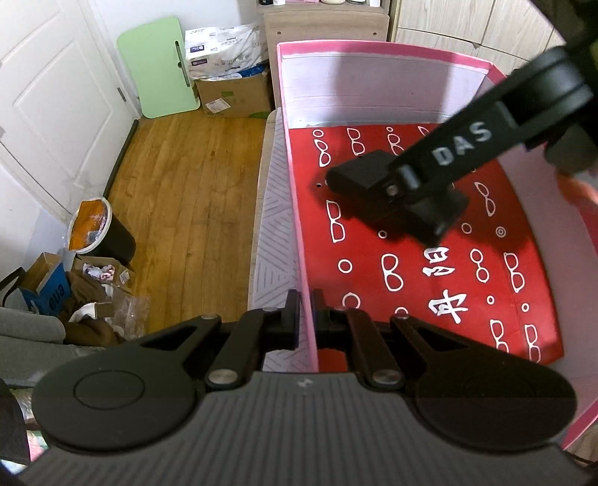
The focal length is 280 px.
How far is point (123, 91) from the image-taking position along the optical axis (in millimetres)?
1158

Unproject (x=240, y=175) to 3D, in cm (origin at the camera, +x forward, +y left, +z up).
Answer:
(112.9, 26.2, 22.4)

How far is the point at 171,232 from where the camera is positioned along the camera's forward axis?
1019mm

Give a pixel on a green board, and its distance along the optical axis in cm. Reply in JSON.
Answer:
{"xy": [157, 67], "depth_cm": 111.0}

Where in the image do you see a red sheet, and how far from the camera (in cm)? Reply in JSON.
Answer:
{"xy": [411, 269], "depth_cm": 18.3}

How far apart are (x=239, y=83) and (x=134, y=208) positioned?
0.734 m

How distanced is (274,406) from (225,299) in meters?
0.903

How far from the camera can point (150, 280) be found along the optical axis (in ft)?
3.047

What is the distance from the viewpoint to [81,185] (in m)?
0.920

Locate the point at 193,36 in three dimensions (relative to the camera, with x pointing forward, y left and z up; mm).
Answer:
(900, 464, 812)

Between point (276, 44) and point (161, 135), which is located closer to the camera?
point (276, 44)

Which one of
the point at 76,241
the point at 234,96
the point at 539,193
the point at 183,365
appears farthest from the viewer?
the point at 234,96

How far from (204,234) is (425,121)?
36.18 inches

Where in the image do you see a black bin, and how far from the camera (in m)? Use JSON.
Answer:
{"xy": [101, 228], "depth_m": 0.764}

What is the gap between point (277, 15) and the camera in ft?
2.520

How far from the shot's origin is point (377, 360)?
0.065m

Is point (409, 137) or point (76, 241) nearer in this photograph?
point (409, 137)

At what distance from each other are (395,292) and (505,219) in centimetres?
12.4

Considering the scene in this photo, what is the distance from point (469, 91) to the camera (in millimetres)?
210

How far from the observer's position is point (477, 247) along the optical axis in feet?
0.608

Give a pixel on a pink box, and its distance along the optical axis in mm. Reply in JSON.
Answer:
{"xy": [374, 47], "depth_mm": 184}

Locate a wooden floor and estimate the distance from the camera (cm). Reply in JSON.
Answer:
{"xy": [194, 180], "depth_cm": 113.3}
